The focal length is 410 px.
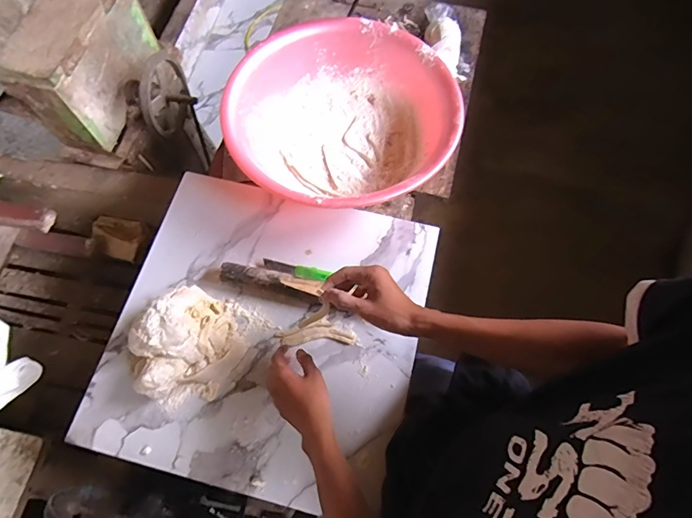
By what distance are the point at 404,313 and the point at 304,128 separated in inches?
19.24

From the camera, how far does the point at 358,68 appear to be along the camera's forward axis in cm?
86.0

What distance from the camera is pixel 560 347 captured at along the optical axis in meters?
0.433

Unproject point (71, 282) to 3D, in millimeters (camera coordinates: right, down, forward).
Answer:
(-736, 63, 1107)

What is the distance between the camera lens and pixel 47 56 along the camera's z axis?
2.687ft

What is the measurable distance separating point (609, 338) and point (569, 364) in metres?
0.046

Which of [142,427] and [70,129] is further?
[70,129]

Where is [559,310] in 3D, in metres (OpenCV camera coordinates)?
(0.849, 0.204, 1.631)

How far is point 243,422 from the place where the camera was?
63.0 cm

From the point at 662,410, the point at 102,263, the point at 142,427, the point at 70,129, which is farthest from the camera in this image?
the point at 102,263

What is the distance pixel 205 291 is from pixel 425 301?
0.374m

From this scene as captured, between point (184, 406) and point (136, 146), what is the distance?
0.722m

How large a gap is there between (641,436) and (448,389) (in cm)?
33.3

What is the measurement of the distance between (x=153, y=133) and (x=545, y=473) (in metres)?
1.119

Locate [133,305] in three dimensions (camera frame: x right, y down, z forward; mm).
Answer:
(-360, 80, 702)

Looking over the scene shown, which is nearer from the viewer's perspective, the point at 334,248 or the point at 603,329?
the point at 603,329

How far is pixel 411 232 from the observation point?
29.68 inches

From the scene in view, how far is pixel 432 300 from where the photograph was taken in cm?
164.3

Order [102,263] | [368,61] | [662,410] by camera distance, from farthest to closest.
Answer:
[102,263], [368,61], [662,410]

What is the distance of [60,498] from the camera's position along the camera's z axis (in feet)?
1.792

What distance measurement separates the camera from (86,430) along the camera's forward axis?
24.65 inches

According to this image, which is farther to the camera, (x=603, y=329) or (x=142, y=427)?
(x=142, y=427)

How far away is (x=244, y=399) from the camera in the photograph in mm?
640
